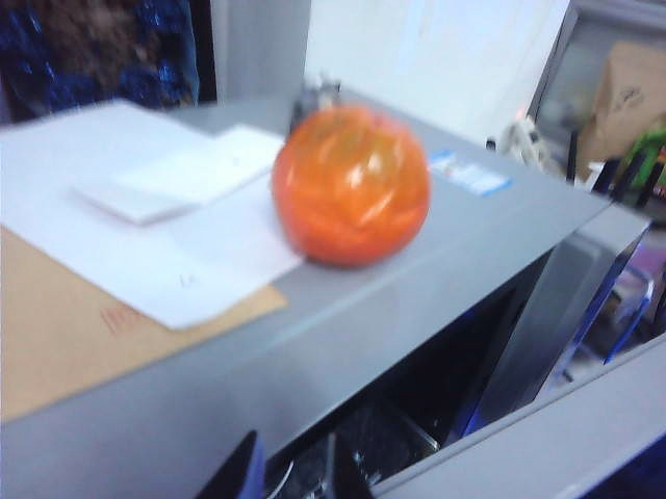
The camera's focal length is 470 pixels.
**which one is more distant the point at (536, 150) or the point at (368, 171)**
The more distant is the point at (536, 150).

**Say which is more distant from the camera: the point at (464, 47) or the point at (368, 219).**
My answer is the point at (464, 47).

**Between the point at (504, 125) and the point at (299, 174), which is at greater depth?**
Looks like the point at (504, 125).

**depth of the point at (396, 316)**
Around 213 mm.

